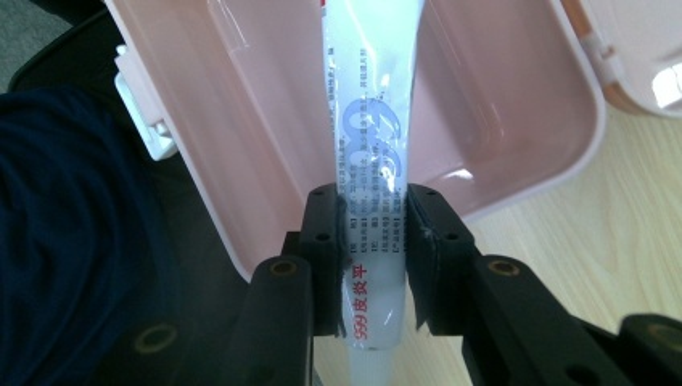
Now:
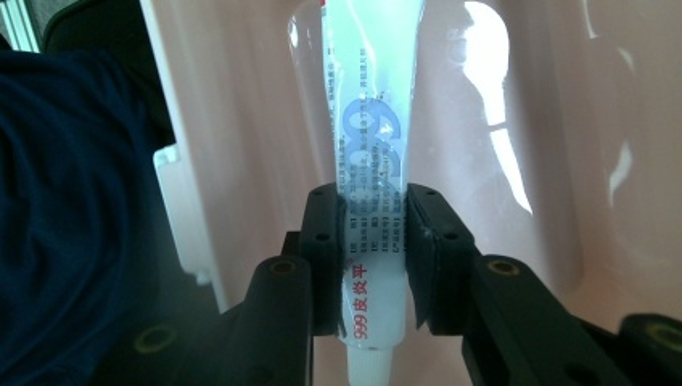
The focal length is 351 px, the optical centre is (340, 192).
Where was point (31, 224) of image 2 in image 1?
[30, 229]
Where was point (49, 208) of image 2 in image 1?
[43, 212]
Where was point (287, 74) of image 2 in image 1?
[217, 42]
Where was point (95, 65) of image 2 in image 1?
[60, 92]
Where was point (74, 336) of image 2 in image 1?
[88, 327]
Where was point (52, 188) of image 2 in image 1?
[43, 196]
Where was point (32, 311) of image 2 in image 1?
[46, 309]
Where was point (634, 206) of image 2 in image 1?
[504, 70]
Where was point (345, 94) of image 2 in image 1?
moved
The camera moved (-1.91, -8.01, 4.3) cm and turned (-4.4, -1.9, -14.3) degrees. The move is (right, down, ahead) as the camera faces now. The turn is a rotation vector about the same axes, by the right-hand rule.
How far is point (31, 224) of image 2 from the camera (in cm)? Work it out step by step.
In image 1: (30, 229)
Lens distortion: small
Without the rotation = (30, 229) rotated by (4.4, 1.9, 14.3) degrees = (53, 127)
Disparity in y = 127 - 224 = -97 px
Pixels from centre = 127 - 192 = -65 px
Depth = (focal length * move down - pixels from centre * move ahead) / disparity = (351 * (-8.01) - (-65) * 4.3) / (-97) = (-2811.51 - (-279.5)) / (-97) = -2532.01 / (-97) = 26.1 cm
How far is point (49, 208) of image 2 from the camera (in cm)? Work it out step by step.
In image 1: (43, 212)
Lens distortion: small
Without the rotation = (43, 212) rotated by (4.4, 1.9, 14.3) degrees = (68, 114)
Disparity in y = 114 - 208 = -94 px
Pixels from centre = 114 - 192 = -78 px
Depth = (focal length * move down - pixels from centre * move ahead) / disparity = (351 * (-8.01) - (-78) * 4.3) / (-94) = (-2811.51 - (-335.4)) / (-94) = -2476.11 / (-94) = 26.3 cm
